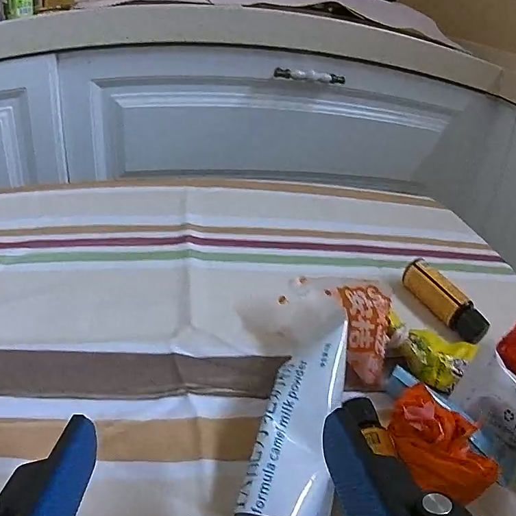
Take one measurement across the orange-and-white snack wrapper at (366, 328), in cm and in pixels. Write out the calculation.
True size ~ 5.0 cm
Edges: (355, 284), (380, 379)
Size in pixels = sqrt((380 - 355)**2 + (379 - 284)**2) = 98 px
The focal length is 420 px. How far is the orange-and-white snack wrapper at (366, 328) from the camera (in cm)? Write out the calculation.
Distance = focal length * true size / size in pixels = 420 * 5.0 / 98 = 21.4 cm
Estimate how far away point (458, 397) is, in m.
0.19
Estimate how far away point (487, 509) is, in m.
0.15
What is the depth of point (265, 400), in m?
0.20
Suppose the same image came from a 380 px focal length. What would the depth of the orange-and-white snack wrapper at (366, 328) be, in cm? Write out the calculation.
Distance = focal length * true size / size in pixels = 380 * 5.0 / 98 = 19.4 cm
